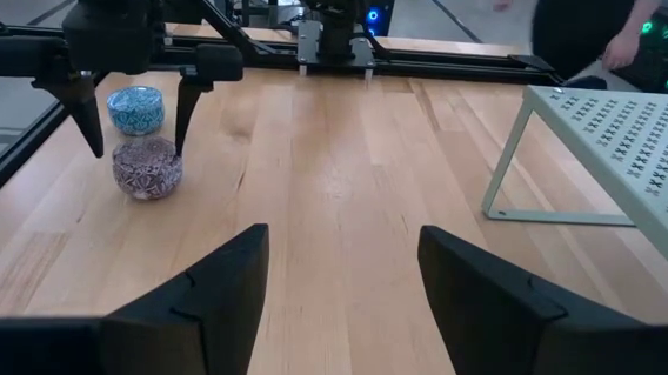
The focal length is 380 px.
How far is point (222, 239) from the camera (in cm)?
34.1
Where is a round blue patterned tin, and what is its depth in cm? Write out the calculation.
Location: (134, 102)
Opposite edges: (110, 116), (162, 105)
Apparent size = √((162 - 110)² + (116 - 105)²) = 53 px
Real size ≈ 5.8 cm
Distance from the camera = focal length × real size / apparent size = 380 × 5.8 / 53 = 41.6 cm
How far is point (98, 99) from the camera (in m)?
0.518
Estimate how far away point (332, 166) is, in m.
0.436
